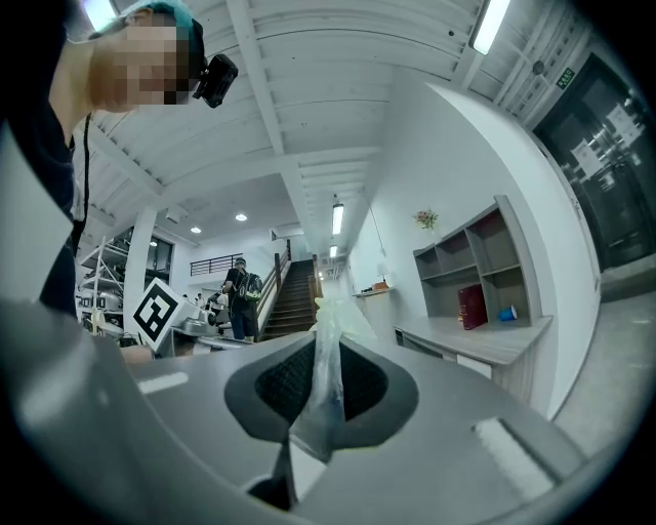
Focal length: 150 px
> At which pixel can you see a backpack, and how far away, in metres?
(252,285), 2.13 m
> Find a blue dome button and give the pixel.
can't see any blue dome button
